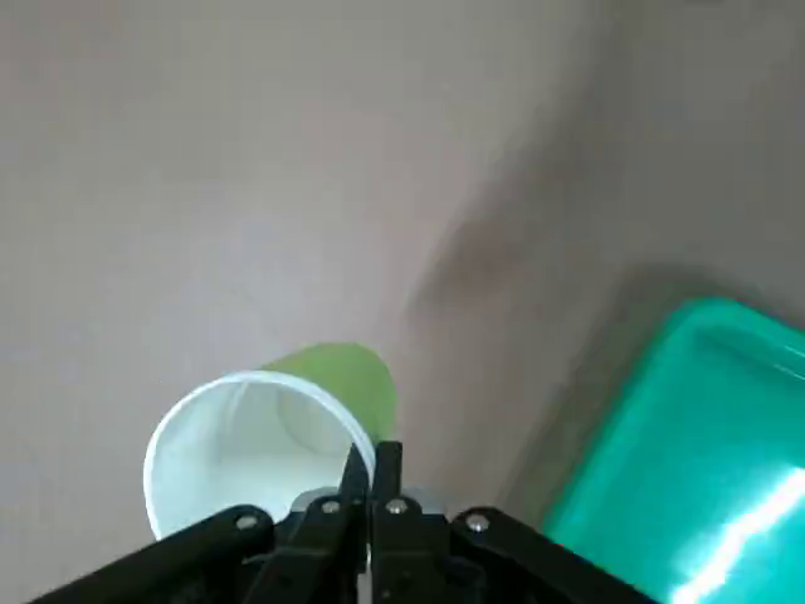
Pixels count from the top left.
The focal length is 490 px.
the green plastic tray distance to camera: 0.35 m
